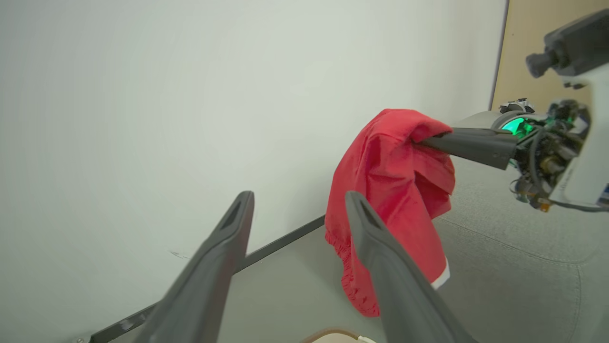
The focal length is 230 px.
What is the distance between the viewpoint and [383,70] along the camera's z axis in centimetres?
102.8

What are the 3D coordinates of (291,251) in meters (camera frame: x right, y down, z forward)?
(-0.055, 0.290, 0.952)

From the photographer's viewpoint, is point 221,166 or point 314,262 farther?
point 314,262

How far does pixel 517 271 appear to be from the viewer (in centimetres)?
37.4

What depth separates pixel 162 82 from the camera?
60.2cm

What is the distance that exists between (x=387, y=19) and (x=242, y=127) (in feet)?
2.540

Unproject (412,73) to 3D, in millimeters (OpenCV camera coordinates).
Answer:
(540, -539, 1145)

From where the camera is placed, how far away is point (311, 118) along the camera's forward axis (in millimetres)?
886

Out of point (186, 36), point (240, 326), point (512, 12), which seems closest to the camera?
point (186, 36)

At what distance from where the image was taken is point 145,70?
1.884 ft

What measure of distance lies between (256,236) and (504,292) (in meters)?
0.739

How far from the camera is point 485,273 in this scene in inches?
16.14

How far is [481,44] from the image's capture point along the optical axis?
1492 mm

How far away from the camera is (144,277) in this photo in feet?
2.296

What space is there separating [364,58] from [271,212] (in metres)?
0.734

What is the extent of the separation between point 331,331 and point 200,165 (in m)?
0.577

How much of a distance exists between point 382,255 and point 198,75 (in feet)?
2.390

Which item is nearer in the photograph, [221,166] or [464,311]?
[464,311]

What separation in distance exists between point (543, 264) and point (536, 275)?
0.021 meters

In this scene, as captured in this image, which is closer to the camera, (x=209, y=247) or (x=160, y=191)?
(x=209, y=247)

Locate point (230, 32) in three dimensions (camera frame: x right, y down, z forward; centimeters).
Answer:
(-21.2, -42.6, 65.0)

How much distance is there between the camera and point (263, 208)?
0.876 meters

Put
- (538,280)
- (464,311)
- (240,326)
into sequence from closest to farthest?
(538,280) < (464,311) < (240,326)
